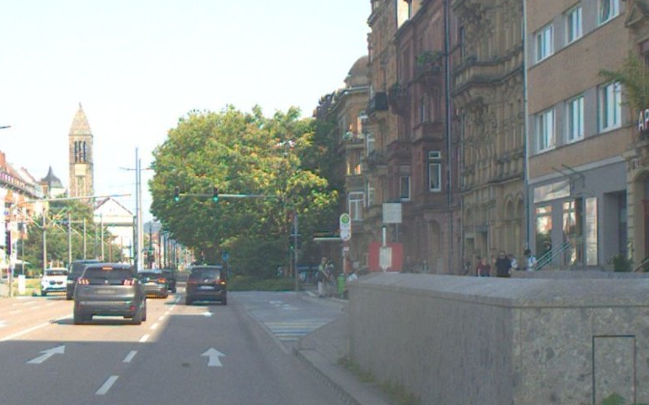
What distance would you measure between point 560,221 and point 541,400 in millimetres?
42445

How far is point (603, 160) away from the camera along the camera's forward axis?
46057 mm

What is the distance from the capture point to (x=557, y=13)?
51.7 metres

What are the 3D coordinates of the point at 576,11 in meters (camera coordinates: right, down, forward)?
(9.05, -6.55, 50.10)

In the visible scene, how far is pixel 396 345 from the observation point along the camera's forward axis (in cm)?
1631

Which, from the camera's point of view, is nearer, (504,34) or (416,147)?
(504,34)

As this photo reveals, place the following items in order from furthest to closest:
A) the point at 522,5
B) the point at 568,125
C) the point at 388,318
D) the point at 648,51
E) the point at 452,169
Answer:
the point at 452,169
the point at 522,5
the point at 568,125
the point at 648,51
the point at 388,318

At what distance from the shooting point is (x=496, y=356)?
1087cm

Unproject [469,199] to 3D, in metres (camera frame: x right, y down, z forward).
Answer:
(7.20, -0.08, 68.52)

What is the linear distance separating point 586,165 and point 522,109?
32.4ft

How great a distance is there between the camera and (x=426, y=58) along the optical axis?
2936 inches

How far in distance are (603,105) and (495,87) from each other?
48.8 feet

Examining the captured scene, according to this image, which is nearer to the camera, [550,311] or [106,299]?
[550,311]

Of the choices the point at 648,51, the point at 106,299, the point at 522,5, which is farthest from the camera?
the point at 522,5

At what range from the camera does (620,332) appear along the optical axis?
33.5 ft

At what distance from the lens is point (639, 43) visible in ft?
138

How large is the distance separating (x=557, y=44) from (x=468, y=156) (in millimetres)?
18155

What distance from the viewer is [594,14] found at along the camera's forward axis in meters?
47.2

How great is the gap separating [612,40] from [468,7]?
18.6 m

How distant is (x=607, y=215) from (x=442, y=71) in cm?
2865

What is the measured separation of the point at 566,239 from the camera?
51.4 m

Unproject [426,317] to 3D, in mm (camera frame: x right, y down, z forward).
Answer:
(1065, 1147, 14228)

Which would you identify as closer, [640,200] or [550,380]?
[550,380]
